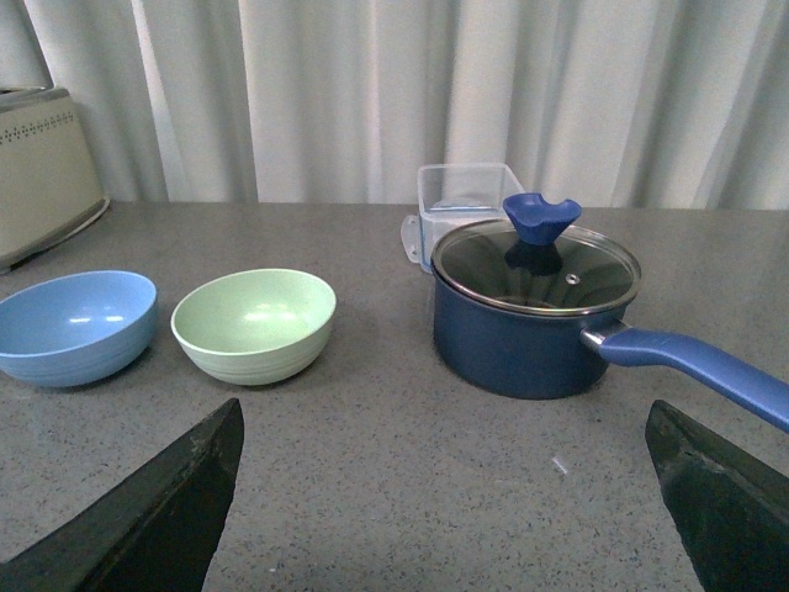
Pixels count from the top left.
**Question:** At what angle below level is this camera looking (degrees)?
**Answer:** 30

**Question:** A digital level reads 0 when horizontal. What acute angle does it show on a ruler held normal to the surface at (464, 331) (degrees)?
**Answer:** 5

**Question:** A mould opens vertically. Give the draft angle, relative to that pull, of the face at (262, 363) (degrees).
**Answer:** 15

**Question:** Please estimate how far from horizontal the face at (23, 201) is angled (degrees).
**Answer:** 90

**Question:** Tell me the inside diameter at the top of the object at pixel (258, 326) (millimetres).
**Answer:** 130

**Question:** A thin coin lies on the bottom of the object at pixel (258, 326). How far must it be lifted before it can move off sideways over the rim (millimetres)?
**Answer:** 52

